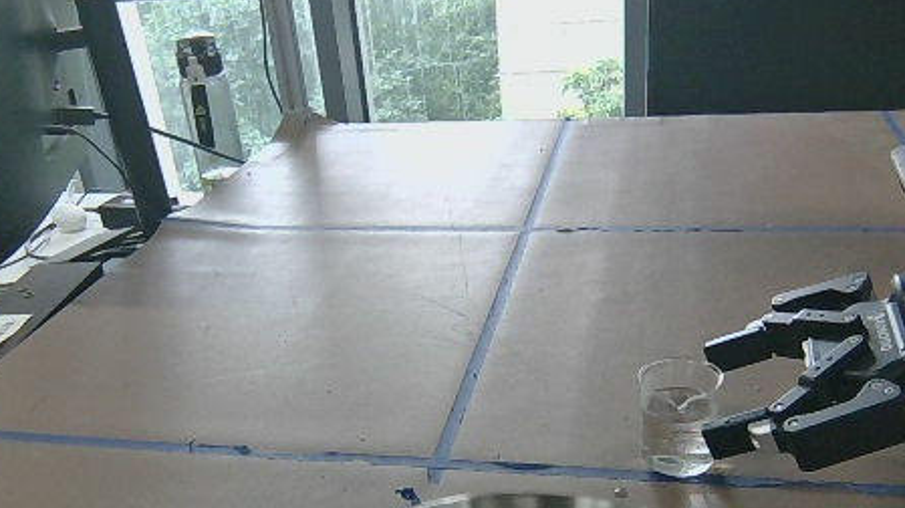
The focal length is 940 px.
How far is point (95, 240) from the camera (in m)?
1.176
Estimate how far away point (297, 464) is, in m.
0.616
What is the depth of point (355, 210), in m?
1.028
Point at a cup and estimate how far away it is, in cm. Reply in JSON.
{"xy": [666, 424], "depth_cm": 56.1}
